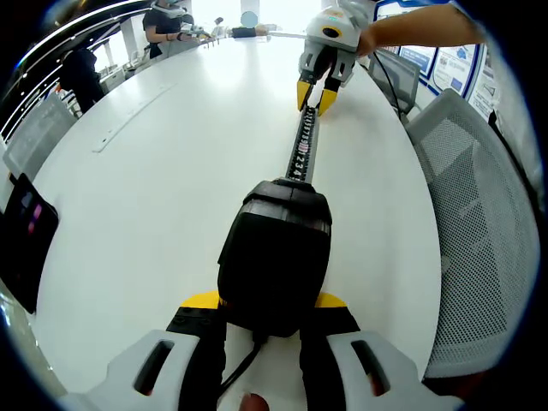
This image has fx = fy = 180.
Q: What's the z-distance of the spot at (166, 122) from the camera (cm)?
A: roughly 26.2 centimetres
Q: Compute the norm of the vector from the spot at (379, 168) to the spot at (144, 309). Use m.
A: roughly 0.314 metres
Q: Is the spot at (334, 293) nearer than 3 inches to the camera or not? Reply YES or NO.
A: NO
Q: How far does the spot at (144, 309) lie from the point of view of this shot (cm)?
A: roughly 11.7 centimetres
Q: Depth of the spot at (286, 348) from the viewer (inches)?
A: roughly 4.2 inches
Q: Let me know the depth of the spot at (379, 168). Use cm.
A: roughly 20.7 centimetres
